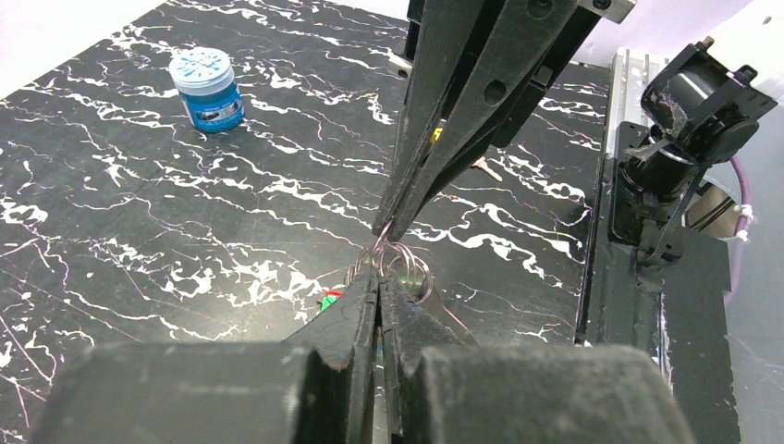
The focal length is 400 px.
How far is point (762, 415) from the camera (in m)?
0.31
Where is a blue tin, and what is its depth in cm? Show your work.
Position in the image: (200, 67)
Edges: (194, 48), (219, 131)
Size in the image = sqrt((219 - 194)^2 + (131 - 48)^2) = 87 px
Real size: about 9.4 cm
Depth = focal length * real size / size in the image = 400 * 9.4 / 87 = 43.2 cm
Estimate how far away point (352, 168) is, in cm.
44.7
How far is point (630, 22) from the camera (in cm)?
59.6
